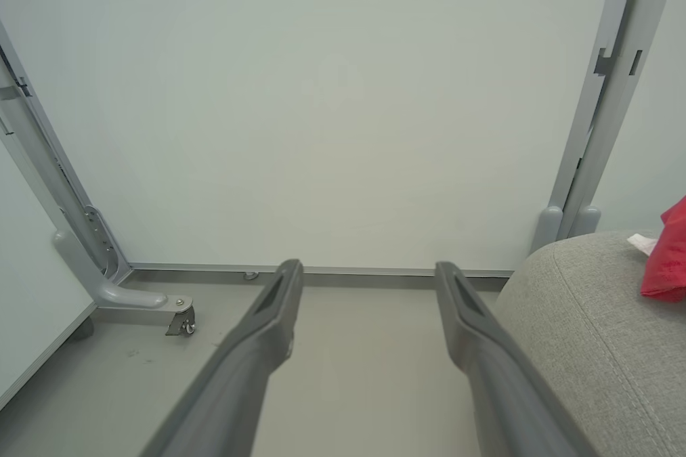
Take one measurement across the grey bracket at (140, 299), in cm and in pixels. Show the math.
Real span ≈ 28.6 cm
Opposite edges: (62, 257), (194, 328)
Span in the image = √((194 - 62)² + (328 - 257)²) = 150 px
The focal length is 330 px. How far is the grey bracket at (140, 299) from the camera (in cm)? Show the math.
Distance from the camera = focal length × real span / span in the image = 330 × 28.6 / 150 = 62.9 cm
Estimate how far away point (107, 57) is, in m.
0.55
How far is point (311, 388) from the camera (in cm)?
60.6
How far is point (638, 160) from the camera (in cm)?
56.4
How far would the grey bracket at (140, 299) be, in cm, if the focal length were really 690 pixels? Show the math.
Distance from the camera = focal length × real span / span in the image = 690 × 28.6 / 150 = 131.6 cm
